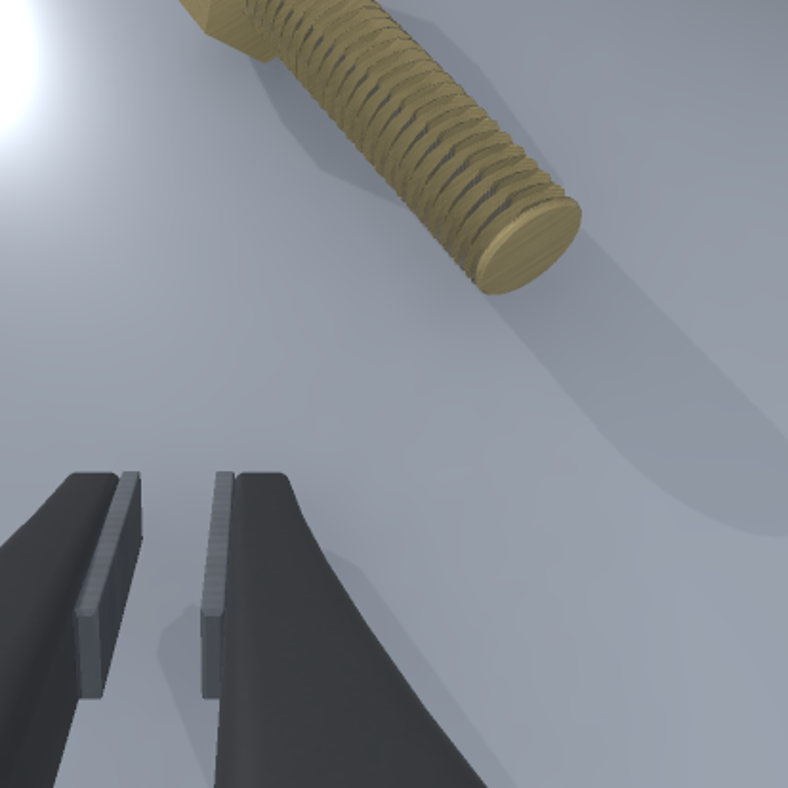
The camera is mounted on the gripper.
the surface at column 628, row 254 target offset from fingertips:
right by 5.9 cm, up by 2.9 cm, forward by 1.3 cm
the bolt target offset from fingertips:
right by 2.4 cm, up by 5.3 cm, forward by 1.9 cm
